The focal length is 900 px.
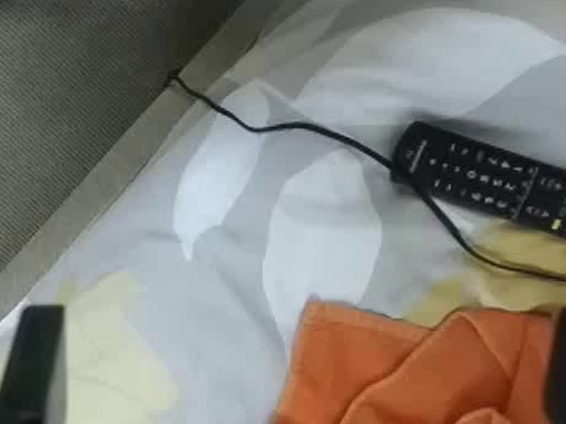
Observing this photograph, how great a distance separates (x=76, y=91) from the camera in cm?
132.4

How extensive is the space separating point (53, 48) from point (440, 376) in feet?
2.70

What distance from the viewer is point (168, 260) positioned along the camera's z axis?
699mm

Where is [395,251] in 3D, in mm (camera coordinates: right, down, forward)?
(85, 31, 723)

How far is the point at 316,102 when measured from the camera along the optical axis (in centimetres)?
70.5

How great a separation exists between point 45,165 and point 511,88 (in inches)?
31.77

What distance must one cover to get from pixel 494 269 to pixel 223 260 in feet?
0.70

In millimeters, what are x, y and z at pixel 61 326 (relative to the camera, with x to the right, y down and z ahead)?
(-37, 19, 145)

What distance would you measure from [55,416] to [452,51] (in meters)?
0.62

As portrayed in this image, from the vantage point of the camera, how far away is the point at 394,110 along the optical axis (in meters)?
0.71

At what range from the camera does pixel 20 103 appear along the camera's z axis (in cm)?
130.9

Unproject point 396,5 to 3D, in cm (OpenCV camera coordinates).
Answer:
(8.4, -15.8, 71.9)

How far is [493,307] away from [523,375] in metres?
0.06

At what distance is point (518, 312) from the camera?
0.75 metres

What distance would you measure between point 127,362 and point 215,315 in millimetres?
79

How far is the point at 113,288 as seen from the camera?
0.70m

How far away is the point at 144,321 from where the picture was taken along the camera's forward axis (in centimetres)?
69.5

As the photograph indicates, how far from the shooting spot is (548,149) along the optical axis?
0.74 meters
